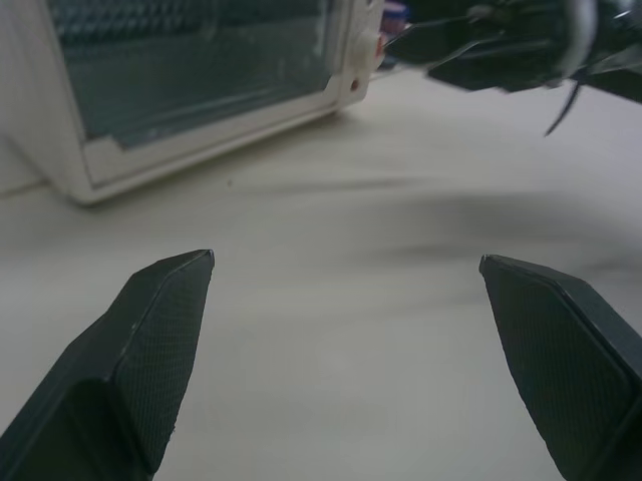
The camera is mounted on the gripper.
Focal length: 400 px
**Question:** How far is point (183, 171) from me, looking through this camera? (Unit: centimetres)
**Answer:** 31.6 centimetres

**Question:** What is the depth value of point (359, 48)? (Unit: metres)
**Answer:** 0.377 metres

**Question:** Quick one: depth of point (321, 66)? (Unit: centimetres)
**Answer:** 36.4 centimetres

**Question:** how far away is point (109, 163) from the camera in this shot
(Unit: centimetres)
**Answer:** 26.3 centimetres

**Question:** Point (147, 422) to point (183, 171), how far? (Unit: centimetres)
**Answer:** 27.8 centimetres

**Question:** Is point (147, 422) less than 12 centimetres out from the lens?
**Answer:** yes

